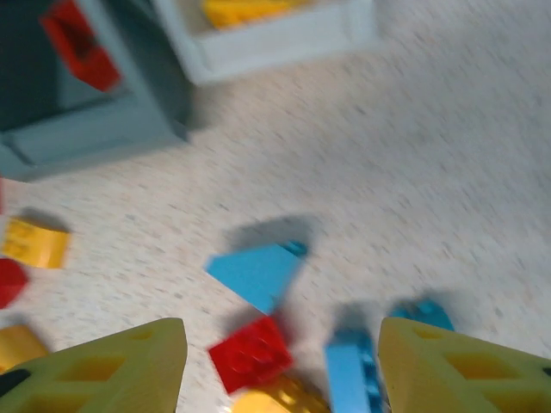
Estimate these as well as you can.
The small yellow lego located at <284, 395>: which way does the small yellow plastic brick located at <31, 244> have to move to get there, right or left? Return JSON. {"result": "right"}
vertically in the picture, does the small yellow plastic brick located at <31, 244> go down or up to reach the small yellow lego located at <284, 395>? Return JSON. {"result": "down"}
